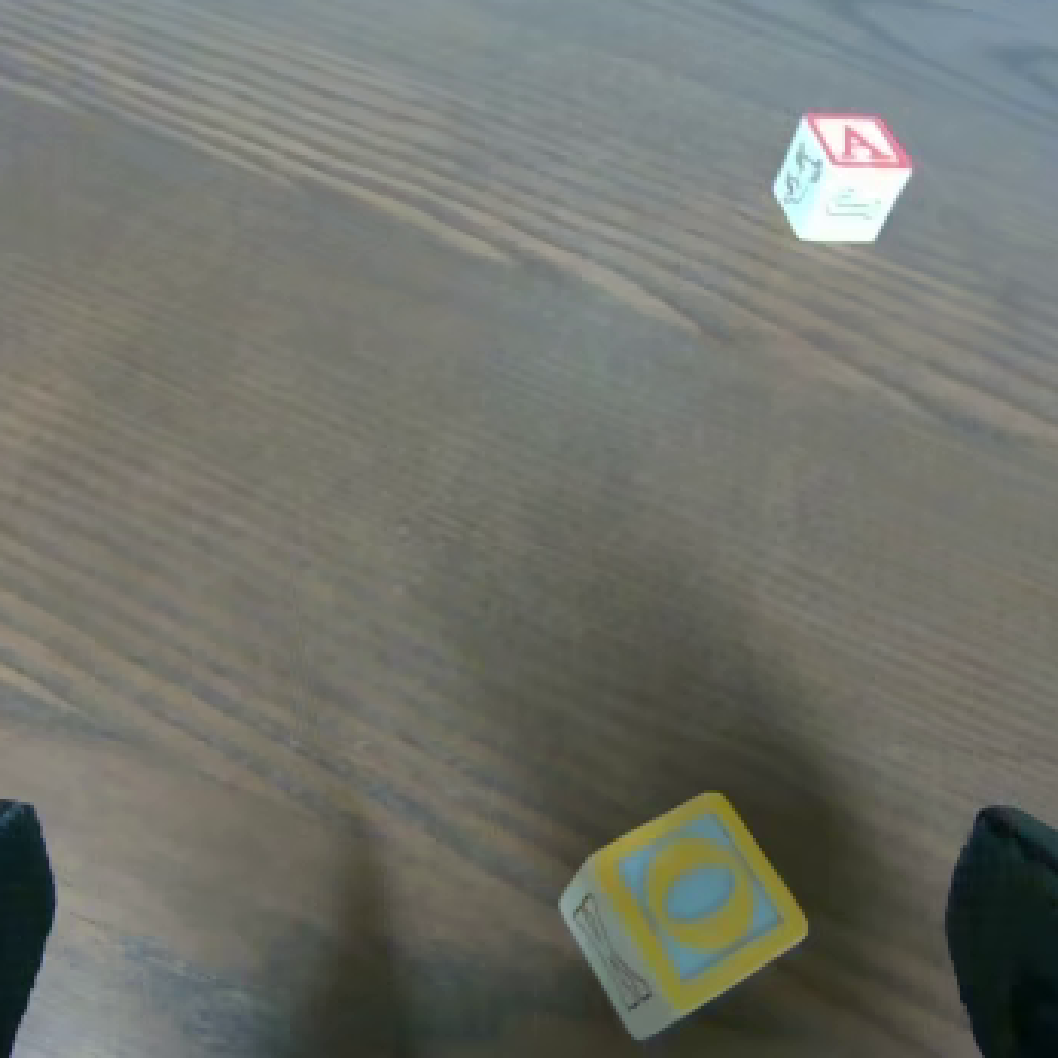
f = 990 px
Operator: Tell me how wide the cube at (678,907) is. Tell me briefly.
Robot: From the image, the width of the cube at (678,907) is estimated at 0.037 m.
